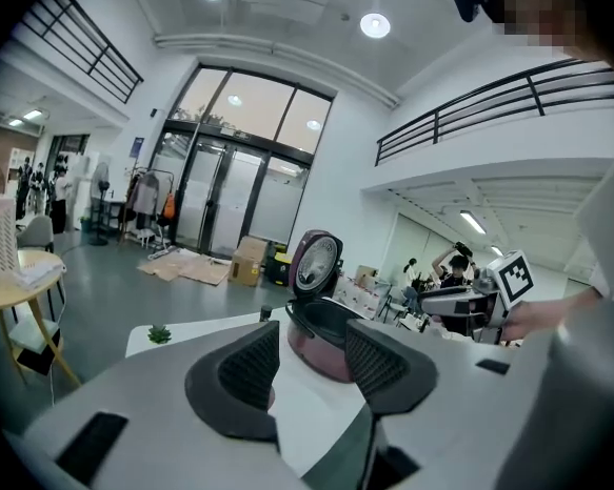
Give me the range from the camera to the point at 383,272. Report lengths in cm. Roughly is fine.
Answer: about 391 cm
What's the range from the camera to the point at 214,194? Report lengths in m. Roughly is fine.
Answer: about 2.82 m
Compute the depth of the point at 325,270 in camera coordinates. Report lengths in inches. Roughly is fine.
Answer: about 27 in
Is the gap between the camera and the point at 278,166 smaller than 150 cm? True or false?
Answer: false
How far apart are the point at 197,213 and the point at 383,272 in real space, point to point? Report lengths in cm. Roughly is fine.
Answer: about 457 cm
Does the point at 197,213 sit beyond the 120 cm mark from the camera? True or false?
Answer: true
